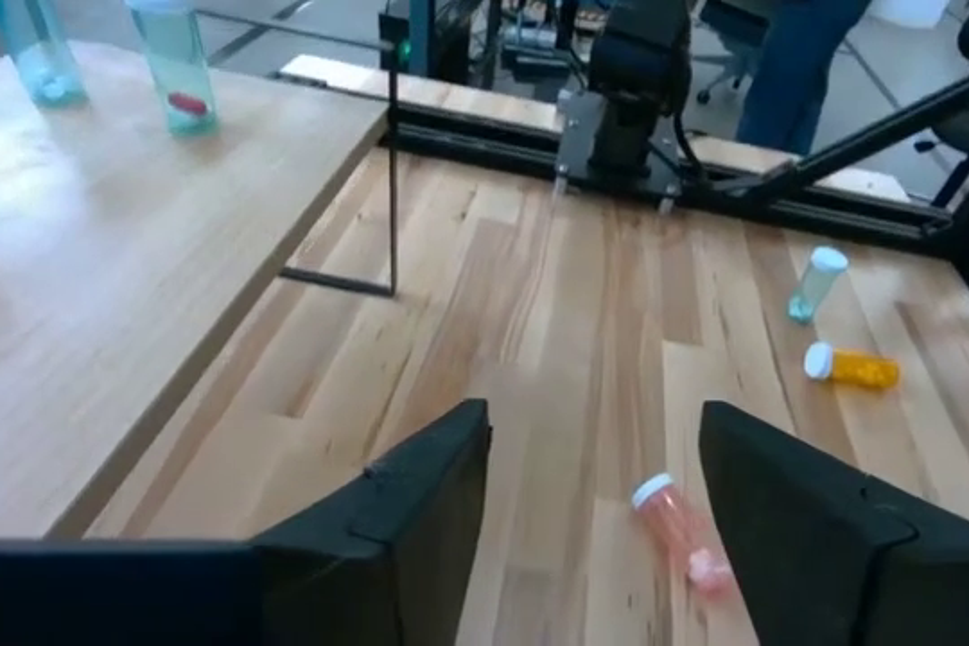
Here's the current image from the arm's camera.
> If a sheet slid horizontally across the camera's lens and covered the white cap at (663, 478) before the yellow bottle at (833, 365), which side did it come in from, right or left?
left
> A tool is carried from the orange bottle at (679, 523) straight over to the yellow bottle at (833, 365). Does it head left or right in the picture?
right
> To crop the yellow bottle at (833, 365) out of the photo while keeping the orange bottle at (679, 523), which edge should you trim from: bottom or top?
top
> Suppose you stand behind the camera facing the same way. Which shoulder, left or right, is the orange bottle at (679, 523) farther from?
left
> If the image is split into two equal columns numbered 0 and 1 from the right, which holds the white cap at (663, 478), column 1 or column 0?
column 0
